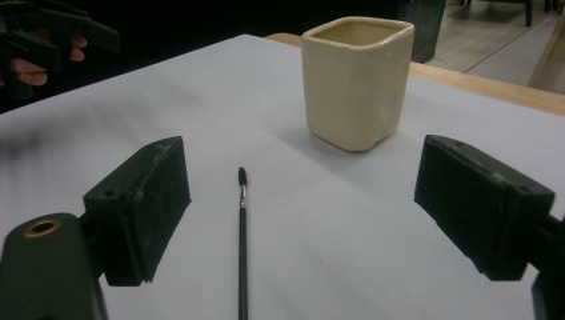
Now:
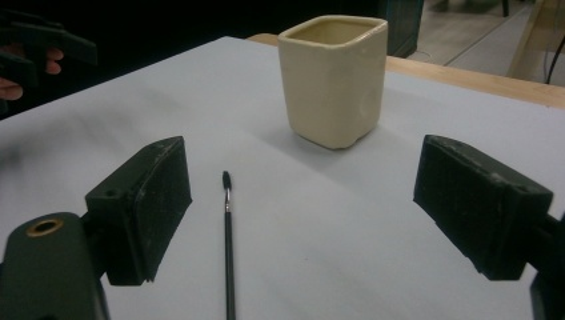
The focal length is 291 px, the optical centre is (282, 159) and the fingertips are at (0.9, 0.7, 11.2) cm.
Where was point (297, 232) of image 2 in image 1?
[311, 233]
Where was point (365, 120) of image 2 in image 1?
[385, 124]
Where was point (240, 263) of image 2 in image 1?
[253, 260]
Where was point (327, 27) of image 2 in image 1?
[351, 28]
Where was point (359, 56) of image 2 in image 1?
[383, 59]
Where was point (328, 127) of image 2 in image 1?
[347, 129]
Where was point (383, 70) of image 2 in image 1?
[406, 73]
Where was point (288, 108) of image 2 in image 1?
[307, 108]
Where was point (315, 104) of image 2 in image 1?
[335, 105]
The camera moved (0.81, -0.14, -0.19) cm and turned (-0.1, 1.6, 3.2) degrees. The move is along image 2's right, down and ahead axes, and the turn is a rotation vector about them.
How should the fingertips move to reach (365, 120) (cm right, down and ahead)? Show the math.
Same point in image 1: (385, 124)
Lens distortion: small
With the camera's turn undone = (385, 124) rotated by (0.1, -1.6, -3.2) degrees = (374, 118)
Disparity in x = 374 − 365 = 9 px, too small to triangulate
Estimated depth ≈ 28.9 cm
Right of the camera ≈ 8.4 cm
Down from the camera ≈ -3.9 cm
Offset = (right, down, depth) − fingertips = (8.4, -3.9, 28.9) − (0.9, 0.7, 11.2) = (7.5, -4.6, 17.7) cm
Would the fingertips close on that exact spot? no
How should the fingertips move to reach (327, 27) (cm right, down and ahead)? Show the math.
Same point in image 1: (351, 28)
Lens distortion: small
With the camera's turn undone = (351, 28) rotated by (0.1, -1.6, -3.2) degrees = (335, 25)
Disparity in x = 335 − 327 = 8 px, too small to triangulate
Estimated depth ≈ 30.0 cm
Right of the camera ≈ 4.7 cm
Down from the camera ≈ -13.8 cm
Offset = (right, down, depth) − fingertips = (4.7, -13.8, 30.0) − (0.9, 0.7, 11.2) = (3.8, -14.5, 18.8) cm
Would the fingertips close on that exact spot? no
